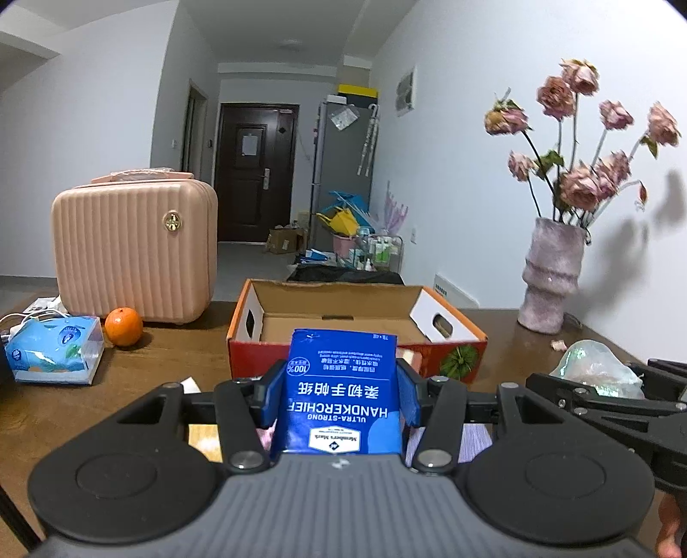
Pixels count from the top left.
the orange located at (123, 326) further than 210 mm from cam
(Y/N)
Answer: Y.
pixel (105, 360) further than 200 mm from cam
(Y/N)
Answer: Y.
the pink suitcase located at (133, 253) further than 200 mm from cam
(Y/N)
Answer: Y.
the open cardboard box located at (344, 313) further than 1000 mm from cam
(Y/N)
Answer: N.
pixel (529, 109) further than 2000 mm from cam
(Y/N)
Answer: N.
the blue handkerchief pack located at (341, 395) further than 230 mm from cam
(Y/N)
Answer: N.
